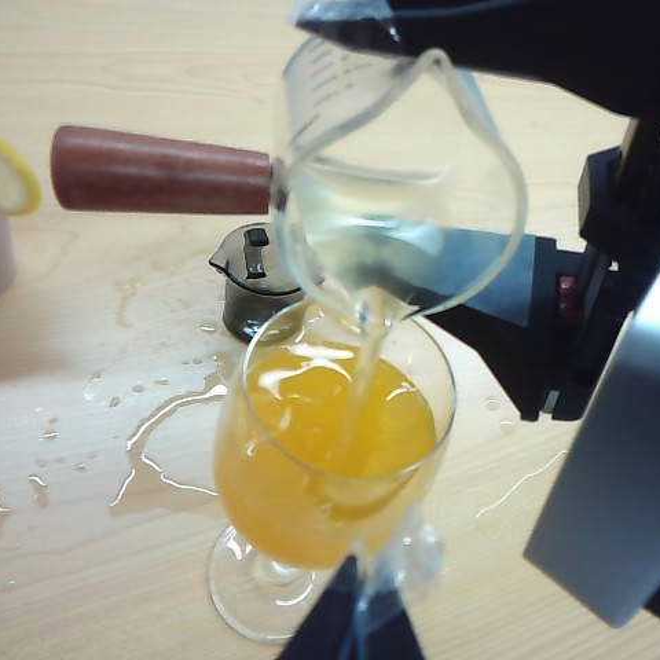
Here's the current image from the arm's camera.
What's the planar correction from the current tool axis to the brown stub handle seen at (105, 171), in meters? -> Just 0.061 metres to the left and 0.044 metres up.
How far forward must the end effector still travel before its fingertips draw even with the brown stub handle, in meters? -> 0.071 metres ahead.
